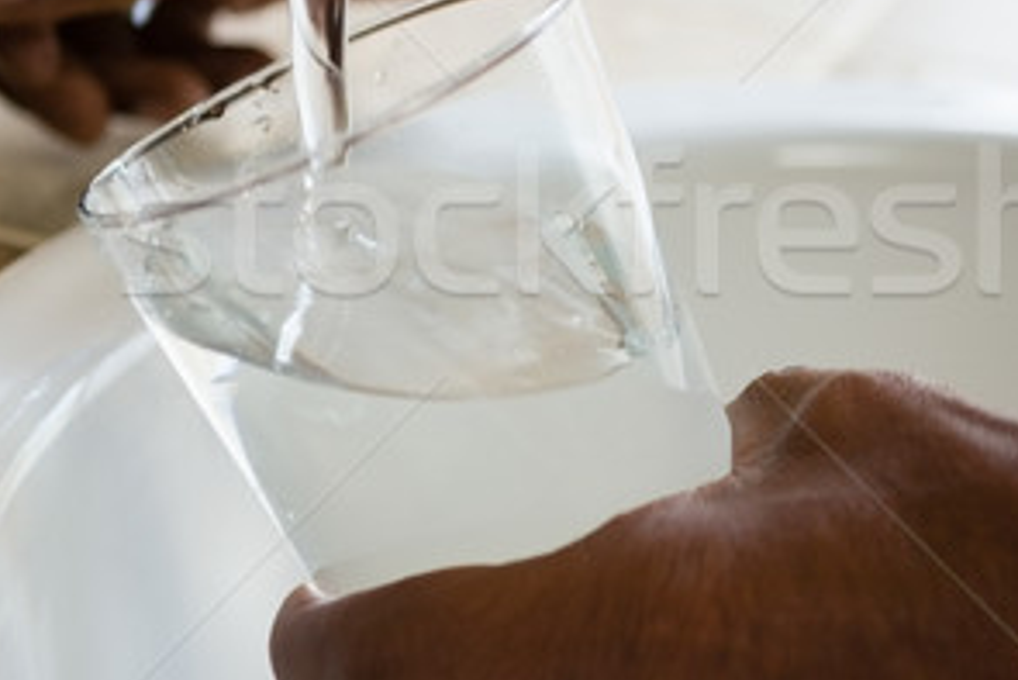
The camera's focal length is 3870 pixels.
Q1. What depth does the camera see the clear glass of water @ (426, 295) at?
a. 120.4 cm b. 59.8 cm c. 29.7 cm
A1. b. 59.8 cm

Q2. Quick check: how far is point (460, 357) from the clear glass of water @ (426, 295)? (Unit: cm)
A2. 1.4 cm.

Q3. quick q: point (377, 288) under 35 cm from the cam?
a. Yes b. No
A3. b. No

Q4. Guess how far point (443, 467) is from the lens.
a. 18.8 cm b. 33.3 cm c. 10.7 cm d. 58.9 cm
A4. d. 58.9 cm

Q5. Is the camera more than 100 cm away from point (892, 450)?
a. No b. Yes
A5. a. No

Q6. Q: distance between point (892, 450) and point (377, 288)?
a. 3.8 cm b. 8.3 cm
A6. b. 8.3 cm

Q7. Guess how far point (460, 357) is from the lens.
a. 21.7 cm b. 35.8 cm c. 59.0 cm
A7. c. 59.0 cm

